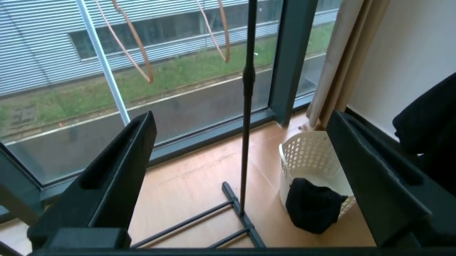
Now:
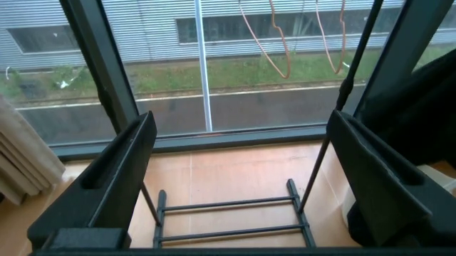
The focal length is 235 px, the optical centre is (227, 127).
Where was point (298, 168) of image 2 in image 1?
[229, 168]
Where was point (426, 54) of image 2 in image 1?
[312, 34]
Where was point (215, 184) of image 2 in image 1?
[143, 213]
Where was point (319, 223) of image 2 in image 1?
[262, 219]
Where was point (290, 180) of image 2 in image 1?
[224, 184]
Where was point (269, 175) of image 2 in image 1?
[202, 184]
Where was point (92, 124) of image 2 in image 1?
out of view
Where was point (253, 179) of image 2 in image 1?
[185, 194]
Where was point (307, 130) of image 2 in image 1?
[230, 127]
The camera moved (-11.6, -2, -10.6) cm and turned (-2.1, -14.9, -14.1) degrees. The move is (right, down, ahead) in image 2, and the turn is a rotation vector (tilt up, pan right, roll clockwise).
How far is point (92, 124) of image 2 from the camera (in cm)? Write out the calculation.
Match in image 1: out of view, so can't triangulate
Estimated depth ~ 136.6 cm
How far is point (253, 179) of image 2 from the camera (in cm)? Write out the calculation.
Match in image 1: (185, 194)
Lens distortion: small
With the camera's turn undone = (185, 194) rotated by (2.1, 14.9, 14.1) degrees = (233, 179)
Shift in x = 233 - 253 = -20 px
Pixels from centre = 233 - 227 = 6 px
Depth = (focal length * move right - pixels from centre * move ahead) / shift = (235 * (-11.6) - 6 * (-10.6)) / (-20) = (-2726 - (-63.6)) / (-20) = -2662.4 / (-20) = 133.1 cm
